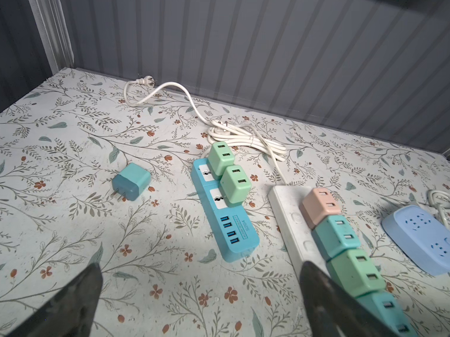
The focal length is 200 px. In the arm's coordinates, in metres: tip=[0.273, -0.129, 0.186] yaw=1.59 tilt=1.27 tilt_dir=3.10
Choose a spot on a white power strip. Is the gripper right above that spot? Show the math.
White power strip: pixel (294, 225)
Where the gripper would land: (168, 334)
Error right in the picture ≈ 0.175 m
Error up in the picture ≈ 0.119 m
Picture right, in the arm's axes = (cos(yaw), sin(yaw)) = (cos(1.59), sin(1.59)) = (-0.019, 1.000)
Picture up, in the arm's axes = (-sin(yaw), cos(yaw)) = (-1.000, -0.019)
Move = error right · picture right + error up · picture up = 0.175 · (-0.019, 1.000) + 0.119 · (-1.000, -0.019) = (-0.122, 0.173) m
Goal = tip + move = (0.273, -0.129) + (-0.122, 0.173) = (0.151, 0.044) m
Distance to move = √((-0.122)² + 0.173²) = 0.212 m
Lined up (within 0.02 m)? 0.212 ≥ 0.02, so no
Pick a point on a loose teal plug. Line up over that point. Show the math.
Loose teal plug: pixel (131, 182)
Where the gripper would land: (168, 334)
Error right in the picture ≈ -0.074 m
Error up in the picture ≈ 0.163 m
Picture right, in the arm's axes = (cos(yaw), sin(yaw)) = (cos(1.59), sin(1.59)) = (-0.019, 1.000)
Picture up, in the arm's axes = (-sin(yaw), cos(yaw)) = (-1.000, -0.019)
Move = error right · picture right + error up · picture up = -0.074 · (-0.019, 1.000) + 0.163 · (-1.000, -0.019) = (-0.162, -0.077) m
Goal = tip + move = (0.273, -0.129) + (-0.162, -0.077) = (0.111, -0.206) m
Distance to move = √((-0.162)² + (-0.077)²) = 0.179 m
Lined up before the move (within 0.02 m)? 0.179 ≥ 0.02, so no
